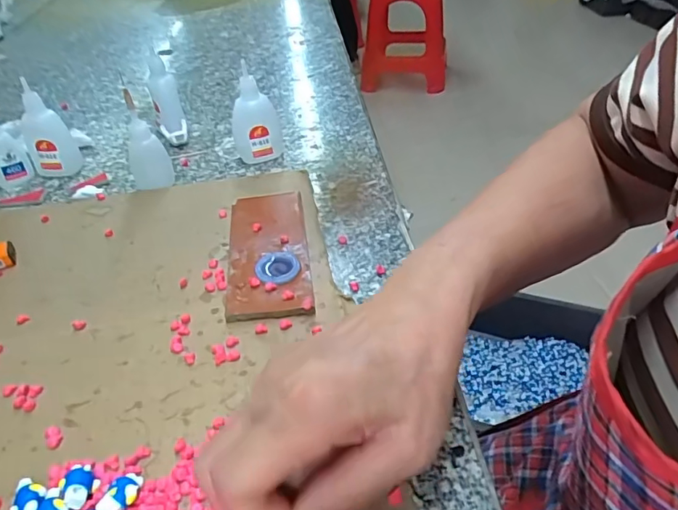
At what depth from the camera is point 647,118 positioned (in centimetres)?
25.8

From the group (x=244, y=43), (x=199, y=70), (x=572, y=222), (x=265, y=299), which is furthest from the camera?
(x=244, y=43)

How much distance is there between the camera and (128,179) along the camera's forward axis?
48.0cm

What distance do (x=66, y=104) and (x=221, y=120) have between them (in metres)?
0.22

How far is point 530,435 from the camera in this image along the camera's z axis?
0.37 metres

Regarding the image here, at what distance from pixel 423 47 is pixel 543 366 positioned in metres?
1.88

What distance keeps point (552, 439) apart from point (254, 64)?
1.962 feet

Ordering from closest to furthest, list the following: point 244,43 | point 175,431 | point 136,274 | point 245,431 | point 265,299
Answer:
point 245,431
point 175,431
point 265,299
point 136,274
point 244,43

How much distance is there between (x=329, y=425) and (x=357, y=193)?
27.7 cm

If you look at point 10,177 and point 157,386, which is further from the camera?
point 10,177

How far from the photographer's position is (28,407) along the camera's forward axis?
28.5 cm

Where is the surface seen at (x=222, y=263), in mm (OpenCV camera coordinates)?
(-85, 6, 368)

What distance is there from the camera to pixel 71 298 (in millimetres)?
360

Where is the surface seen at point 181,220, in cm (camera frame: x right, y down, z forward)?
(-12.9, -2.8, 41.3)

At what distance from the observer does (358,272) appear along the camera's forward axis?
361 millimetres

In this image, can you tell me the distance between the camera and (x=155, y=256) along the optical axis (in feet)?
1.25

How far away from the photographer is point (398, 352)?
0.21m

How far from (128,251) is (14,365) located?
0.374 feet

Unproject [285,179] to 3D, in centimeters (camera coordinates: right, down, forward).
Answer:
(-4.8, -6.8, 45.6)

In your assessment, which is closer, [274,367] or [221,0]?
[274,367]

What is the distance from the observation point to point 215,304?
340 millimetres

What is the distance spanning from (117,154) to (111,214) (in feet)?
0.41

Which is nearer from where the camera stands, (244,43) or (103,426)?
(103,426)
